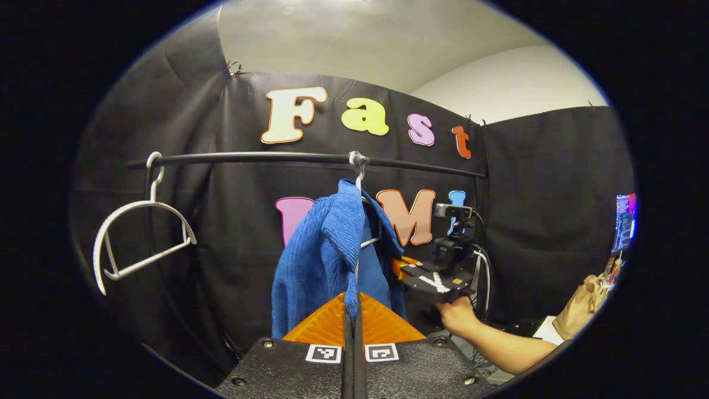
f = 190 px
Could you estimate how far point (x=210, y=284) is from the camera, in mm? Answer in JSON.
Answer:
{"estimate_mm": 499}
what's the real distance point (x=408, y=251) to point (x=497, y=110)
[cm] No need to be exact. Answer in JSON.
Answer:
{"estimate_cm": 141}
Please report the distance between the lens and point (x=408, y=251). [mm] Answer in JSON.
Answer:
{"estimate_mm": 833}
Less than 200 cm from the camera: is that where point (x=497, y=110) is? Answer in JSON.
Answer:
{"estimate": true}
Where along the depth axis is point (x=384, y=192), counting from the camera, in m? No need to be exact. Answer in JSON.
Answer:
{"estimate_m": 0.77}
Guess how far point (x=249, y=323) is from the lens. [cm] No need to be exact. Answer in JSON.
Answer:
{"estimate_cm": 54}
